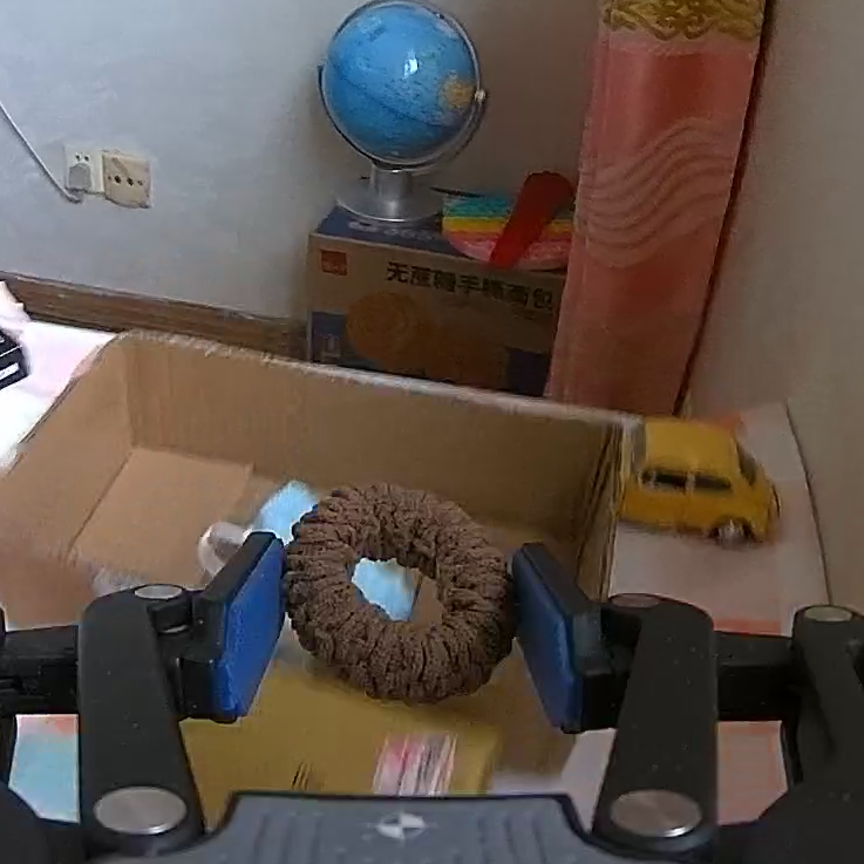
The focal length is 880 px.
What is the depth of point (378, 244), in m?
1.067
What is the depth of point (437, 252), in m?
1.054
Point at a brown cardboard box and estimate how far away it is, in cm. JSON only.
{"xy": [172, 433], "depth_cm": 40.9}
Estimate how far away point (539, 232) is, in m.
1.097
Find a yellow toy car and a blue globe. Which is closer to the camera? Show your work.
Yellow toy car: at (694, 475), depth ~ 38.6 cm
Blue globe: at (401, 79), depth ~ 99.6 cm
Depths: 38.6 < 99.6
Closer: yellow toy car
